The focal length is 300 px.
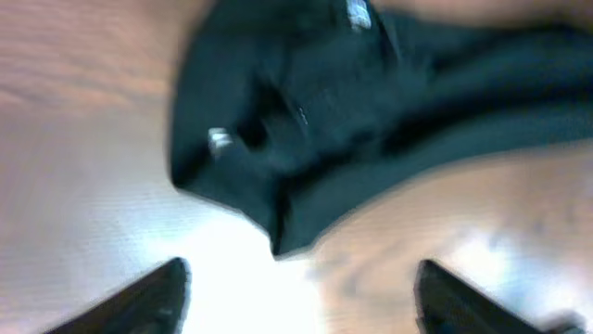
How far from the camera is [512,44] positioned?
37.7 centimetres

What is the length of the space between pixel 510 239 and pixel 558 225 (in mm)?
108

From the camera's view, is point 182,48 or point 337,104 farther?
point 337,104

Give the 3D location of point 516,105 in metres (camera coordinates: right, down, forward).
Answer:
(0.284, -0.082, 0.389)

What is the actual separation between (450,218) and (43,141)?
448 mm

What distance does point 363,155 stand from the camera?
334 millimetres

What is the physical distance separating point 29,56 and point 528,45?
526 millimetres

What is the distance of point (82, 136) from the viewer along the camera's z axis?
0.806 feet

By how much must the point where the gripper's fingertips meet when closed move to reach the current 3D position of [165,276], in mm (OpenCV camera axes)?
(-38, -2, -8)

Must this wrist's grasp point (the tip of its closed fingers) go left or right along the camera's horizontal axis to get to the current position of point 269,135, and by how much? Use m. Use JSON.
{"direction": "left", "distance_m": 0.028}

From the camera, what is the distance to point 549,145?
42.8 centimetres

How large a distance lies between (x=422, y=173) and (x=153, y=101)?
306 millimetres

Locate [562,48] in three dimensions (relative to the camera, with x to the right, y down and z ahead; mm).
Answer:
(344, -155, 389)

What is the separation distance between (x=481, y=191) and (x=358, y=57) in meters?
0.26

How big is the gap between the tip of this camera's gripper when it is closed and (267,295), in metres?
0.26

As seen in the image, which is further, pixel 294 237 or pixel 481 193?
pixel 481 193

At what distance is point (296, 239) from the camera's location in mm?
325

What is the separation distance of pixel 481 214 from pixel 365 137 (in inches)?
8.90

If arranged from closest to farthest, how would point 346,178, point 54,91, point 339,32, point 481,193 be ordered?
point 54,91, point 339,32, point 346,178, point 481,193

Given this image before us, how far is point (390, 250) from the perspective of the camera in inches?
14.76

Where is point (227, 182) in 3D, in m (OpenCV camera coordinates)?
(-0.069, 0.014, 0.291)

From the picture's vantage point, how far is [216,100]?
0.28 m

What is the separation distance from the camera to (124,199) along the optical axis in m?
0.26

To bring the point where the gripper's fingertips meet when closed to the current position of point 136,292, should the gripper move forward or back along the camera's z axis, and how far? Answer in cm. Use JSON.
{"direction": "back", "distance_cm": 2.2}

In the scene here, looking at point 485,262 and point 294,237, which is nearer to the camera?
point 294,237

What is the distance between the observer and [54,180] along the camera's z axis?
244mm

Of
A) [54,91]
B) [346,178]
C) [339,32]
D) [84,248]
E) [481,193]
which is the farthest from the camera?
[481,193]
